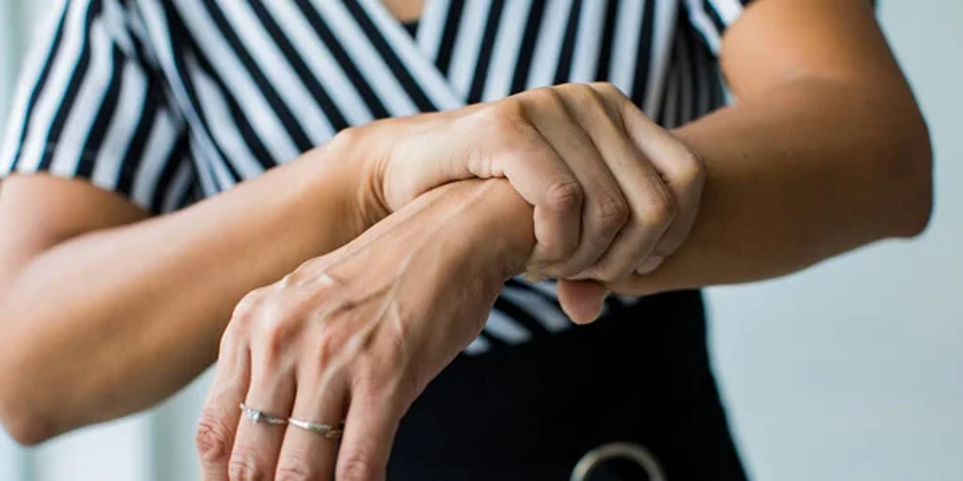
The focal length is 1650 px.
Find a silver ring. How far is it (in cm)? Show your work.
Pixel: (320, 428)
Endpoints: (288, 420), (344, 432)
Apparent size = √((344 − 288)² + (432 − 420)²) = 57 px
Actual size ≈ 1.9 cm
Depth = focal length × actual size / apparent size = 1650 × 1.9 / 57 = 55.0 cm
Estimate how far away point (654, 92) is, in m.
0.774
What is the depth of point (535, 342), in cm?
79.4
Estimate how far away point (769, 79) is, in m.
0.722
